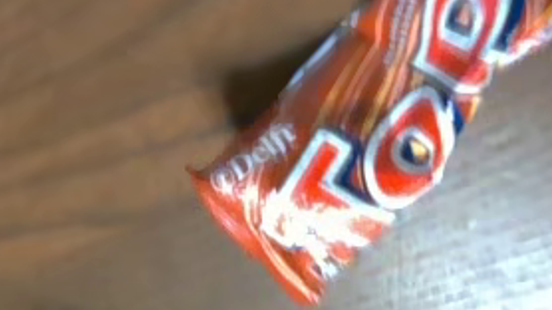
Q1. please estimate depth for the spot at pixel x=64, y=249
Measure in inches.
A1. 8.8 in from the camera.

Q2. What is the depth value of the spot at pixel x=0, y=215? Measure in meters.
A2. Estimated at 0.230 m.

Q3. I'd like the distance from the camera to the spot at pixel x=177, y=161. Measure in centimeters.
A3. Approximately 19.9 cm.

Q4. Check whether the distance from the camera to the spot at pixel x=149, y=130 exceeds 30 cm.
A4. nope

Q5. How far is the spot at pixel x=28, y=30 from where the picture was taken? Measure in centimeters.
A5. Around 20.3 cm.

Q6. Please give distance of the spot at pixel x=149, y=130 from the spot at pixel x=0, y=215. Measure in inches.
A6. Looks like 3.0 in.

